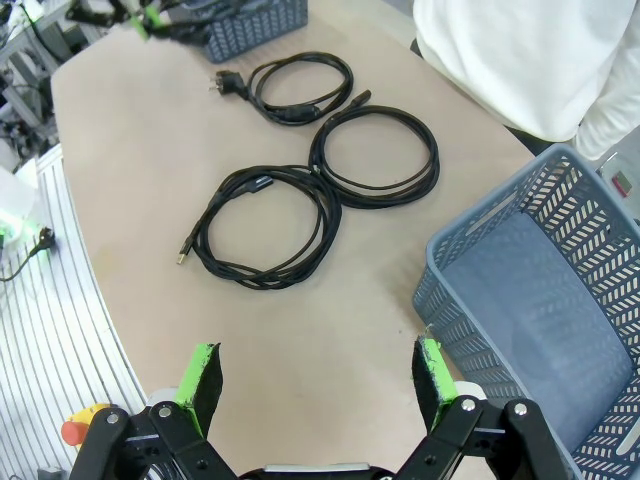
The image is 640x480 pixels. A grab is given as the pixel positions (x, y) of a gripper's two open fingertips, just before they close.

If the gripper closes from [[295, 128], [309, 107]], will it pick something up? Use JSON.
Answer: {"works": false, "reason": "off_balance"}

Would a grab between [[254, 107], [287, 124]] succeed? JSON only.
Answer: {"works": false, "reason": "too_narrow"}

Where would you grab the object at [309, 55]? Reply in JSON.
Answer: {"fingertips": [[257, 130], [281, 100]]}

